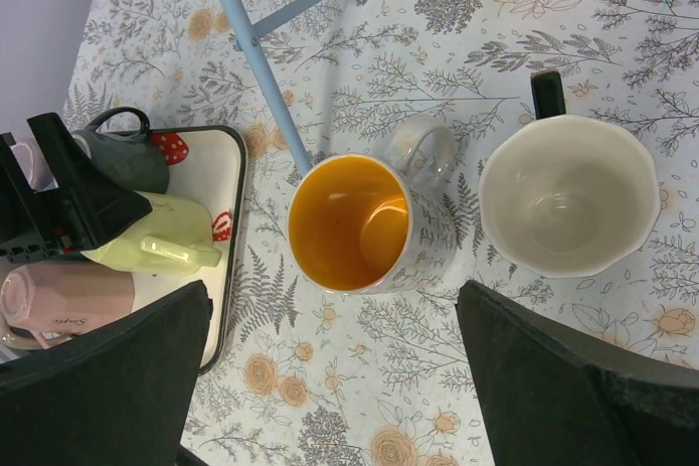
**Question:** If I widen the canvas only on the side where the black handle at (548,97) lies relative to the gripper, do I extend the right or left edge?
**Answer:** right

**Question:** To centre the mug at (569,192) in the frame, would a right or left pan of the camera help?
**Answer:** right

